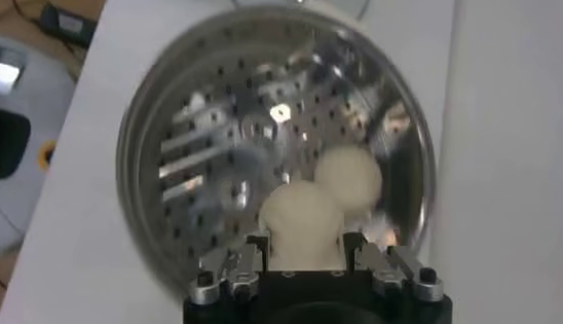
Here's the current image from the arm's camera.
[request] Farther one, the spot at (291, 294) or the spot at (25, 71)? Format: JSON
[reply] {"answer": "spot at (25, 71)"}
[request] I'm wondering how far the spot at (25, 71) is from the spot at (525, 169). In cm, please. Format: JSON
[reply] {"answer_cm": 118.3}
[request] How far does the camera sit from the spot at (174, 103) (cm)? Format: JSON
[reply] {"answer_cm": 35.1}
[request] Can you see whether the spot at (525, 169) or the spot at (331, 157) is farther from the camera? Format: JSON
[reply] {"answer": "spot at (525, 169)"}
